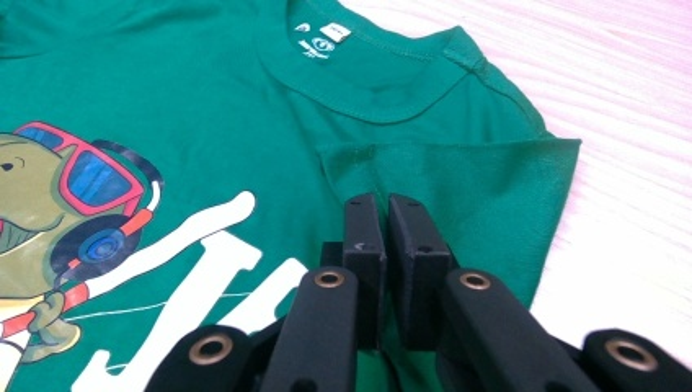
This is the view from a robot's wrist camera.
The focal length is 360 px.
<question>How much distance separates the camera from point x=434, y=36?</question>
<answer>Around 7.8 inches.</answer>
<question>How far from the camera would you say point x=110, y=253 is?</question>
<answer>Around 5.4 inches.</answer>
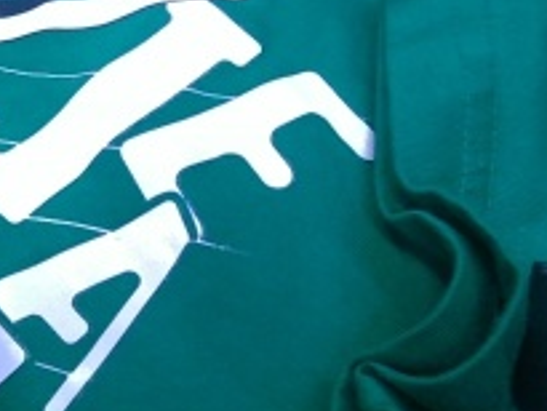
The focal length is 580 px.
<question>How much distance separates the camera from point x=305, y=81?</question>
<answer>Around 4.4 inches.</answer>
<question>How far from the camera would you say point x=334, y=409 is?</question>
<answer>Around 3.1 inches.</answer>
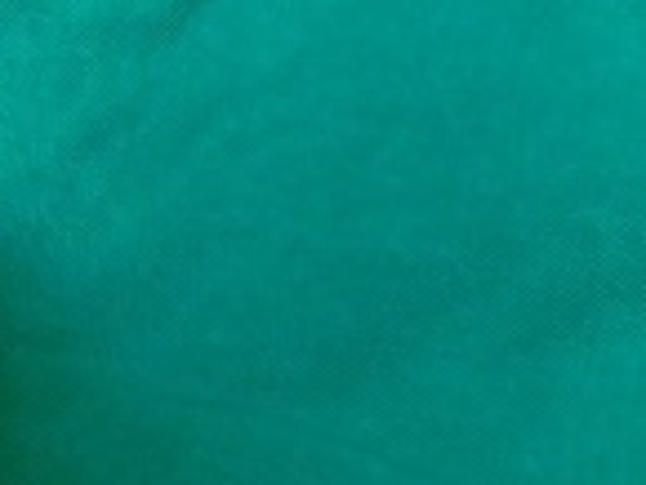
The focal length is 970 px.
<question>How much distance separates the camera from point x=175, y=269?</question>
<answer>Around 4.1 inches.</answer>
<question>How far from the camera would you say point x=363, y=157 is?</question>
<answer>Around 4.2 inches.</answer>
